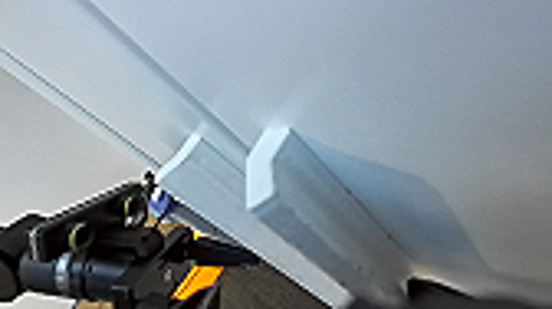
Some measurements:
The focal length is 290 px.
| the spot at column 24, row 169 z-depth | 1.7 meters |
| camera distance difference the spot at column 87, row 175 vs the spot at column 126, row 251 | 1.6 meters |
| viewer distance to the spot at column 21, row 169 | 1.7 meters |
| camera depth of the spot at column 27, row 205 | 1.7 meters |
